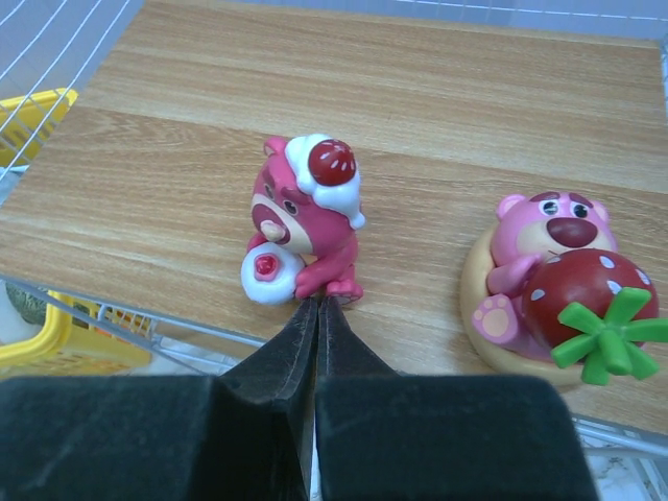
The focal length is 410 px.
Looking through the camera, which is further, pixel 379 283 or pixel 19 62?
pixel 19 62

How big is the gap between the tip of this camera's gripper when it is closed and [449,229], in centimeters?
6.2

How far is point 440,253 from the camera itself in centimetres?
16.1

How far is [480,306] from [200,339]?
0.845 ft

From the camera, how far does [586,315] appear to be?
0.092 meters

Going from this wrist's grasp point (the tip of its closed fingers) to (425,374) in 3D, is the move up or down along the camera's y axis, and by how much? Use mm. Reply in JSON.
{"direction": "down", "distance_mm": 22}

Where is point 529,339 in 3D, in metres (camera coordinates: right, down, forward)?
(0.055, 0.025, 0.116)

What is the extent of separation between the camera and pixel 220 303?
6.26 inches

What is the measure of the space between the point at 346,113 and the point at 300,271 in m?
0.097

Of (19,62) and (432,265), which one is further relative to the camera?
(19,62)

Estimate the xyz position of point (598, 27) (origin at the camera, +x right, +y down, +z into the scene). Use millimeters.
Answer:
(132, -114, 204)

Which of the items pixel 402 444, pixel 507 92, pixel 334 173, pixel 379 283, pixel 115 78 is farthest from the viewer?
pixel 115 78

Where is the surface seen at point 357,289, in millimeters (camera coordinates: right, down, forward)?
(7, 13, 144)

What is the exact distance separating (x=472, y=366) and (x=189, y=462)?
12.6 cm

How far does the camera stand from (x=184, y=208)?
0.590 ft

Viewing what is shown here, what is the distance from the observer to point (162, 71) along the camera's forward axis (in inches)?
8.67

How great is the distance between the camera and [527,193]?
17.0 centimetres

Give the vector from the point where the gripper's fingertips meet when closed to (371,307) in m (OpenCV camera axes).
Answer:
(0.019, 0.001, 0.005)

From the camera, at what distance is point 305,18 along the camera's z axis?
23.1cm

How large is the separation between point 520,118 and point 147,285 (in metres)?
0.179

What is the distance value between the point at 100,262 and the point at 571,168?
8.02 inches

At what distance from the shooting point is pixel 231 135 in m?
0.196

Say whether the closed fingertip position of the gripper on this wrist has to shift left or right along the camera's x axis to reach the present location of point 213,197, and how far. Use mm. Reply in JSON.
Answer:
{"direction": "left", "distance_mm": 49}

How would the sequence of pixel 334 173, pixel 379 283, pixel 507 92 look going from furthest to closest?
1. pixel 507 92
2. pixel 379 283
3. pixel 334 173

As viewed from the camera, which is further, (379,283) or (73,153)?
(73,153)

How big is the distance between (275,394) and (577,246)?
97mm

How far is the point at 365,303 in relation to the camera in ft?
0.507
